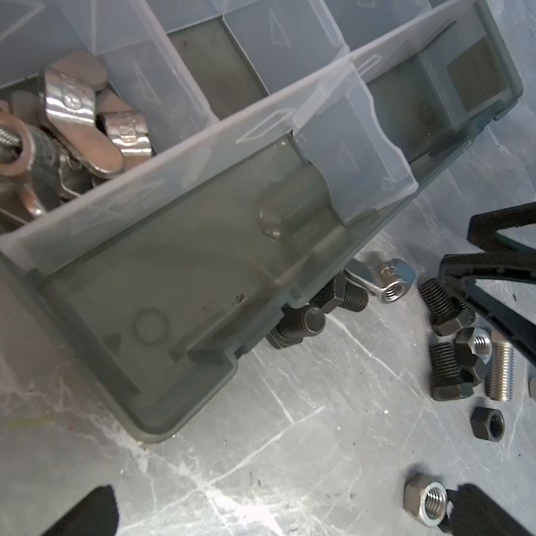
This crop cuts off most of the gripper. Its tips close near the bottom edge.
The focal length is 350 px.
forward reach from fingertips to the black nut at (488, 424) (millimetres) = 119
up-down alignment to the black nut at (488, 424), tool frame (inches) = 3.5 down
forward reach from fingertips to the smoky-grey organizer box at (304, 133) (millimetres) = 148
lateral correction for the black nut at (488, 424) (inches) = 5.6 to the right
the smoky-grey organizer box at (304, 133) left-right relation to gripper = right
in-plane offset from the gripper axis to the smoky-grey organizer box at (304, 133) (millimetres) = 12 to the right and 81 up
